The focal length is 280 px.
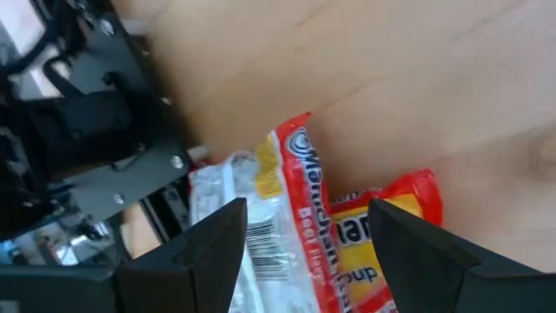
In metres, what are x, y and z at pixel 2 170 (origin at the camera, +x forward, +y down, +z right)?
(0.135, 0.005, -0.135)

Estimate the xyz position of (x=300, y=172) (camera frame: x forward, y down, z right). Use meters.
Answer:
(0.129, 0.006, 0.009)

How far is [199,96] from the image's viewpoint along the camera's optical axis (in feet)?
0.70

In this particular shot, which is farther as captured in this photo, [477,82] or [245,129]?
[245,129]

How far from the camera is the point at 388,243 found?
0.09 meters

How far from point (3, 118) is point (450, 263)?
19.4cm

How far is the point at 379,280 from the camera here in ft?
0.44

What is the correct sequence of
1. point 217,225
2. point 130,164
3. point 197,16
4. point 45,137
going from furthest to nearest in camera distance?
1. point 130,164
2. point 197,16
3. point 45,137
4. point 217,225

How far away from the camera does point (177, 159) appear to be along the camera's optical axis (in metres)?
0.20

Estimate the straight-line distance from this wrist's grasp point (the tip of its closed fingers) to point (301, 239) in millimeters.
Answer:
24

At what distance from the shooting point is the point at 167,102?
199mm

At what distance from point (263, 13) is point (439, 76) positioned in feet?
0.33

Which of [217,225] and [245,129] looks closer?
[217,225]

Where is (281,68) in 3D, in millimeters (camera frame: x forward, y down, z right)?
(168, -55, 0)

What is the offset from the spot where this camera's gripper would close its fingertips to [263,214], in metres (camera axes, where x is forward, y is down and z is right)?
(0.028, 0.008, -0.018)

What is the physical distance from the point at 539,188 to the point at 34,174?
0.825 feet

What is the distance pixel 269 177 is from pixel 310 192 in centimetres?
2.1

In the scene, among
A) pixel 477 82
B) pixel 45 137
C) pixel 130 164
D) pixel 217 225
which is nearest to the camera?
pixel 217 225

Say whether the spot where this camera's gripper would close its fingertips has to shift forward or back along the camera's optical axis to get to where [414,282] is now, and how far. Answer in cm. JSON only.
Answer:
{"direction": "back", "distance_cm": 3.5}

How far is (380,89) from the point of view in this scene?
0.465ft

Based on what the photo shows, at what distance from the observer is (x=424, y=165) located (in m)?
0.14

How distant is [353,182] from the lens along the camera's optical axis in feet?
0.55

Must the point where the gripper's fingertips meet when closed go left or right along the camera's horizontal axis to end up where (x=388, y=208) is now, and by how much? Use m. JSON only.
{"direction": "right", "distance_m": 0.026}

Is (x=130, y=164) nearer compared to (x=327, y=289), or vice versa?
(x=327, y=289)

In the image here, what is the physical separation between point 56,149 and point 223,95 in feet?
0.35

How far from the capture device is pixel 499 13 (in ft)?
0.36

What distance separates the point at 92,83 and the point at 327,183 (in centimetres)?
18.4
